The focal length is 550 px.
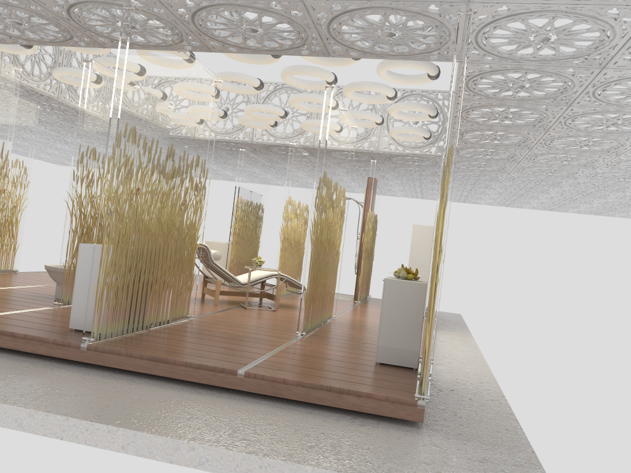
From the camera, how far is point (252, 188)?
1100 cm

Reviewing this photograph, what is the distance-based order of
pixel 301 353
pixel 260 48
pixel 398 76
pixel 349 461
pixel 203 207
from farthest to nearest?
1. pixel 398 76
2. pixel 203 207
3. pixel 260 48
4. pixel 301 353
5. pixel 349 461

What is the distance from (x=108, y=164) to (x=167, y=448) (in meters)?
2.24

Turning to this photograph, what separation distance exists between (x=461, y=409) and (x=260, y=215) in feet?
26.6

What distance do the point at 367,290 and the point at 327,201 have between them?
5149 mm

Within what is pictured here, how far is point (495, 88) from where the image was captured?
225 inches

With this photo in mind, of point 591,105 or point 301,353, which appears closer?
point 301,353

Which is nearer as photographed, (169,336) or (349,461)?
(349,461)

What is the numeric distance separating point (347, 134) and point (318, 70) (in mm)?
851

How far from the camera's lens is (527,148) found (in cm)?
835

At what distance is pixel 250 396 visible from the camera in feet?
12.5

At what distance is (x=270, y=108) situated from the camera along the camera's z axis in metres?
8.79

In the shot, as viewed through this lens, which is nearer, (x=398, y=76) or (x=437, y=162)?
(x=398, y=76)

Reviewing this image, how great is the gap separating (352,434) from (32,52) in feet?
21.3

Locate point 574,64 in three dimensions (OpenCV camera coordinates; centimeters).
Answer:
(229, -152, 485)

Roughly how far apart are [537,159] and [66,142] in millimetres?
10931

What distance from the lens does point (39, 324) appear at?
465 cm

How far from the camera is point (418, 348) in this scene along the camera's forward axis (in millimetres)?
4545

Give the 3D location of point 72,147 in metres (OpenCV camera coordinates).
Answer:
(-6.41, -2.35, 14.41)

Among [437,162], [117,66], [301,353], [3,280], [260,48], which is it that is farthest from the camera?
[437,162]

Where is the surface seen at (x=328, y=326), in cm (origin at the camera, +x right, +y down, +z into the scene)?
(16, 107, 650)

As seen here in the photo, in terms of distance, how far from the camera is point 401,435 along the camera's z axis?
3365 millimetres

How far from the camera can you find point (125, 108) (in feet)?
13.8
